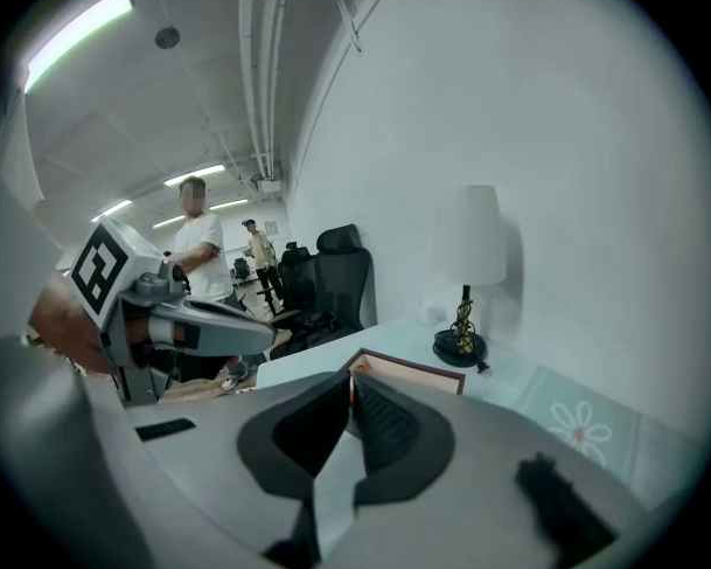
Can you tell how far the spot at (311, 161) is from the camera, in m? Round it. Close to 1.55 m.
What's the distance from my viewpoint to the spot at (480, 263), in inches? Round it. That's 11 in.
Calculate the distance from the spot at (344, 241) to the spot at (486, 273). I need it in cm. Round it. I'd say 84 cm.
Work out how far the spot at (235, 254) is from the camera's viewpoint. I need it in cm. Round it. It's about 436 cm away.
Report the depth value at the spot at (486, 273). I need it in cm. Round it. The spot at (486, 273) sits about 27 cm away.
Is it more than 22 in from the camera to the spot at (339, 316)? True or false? True.
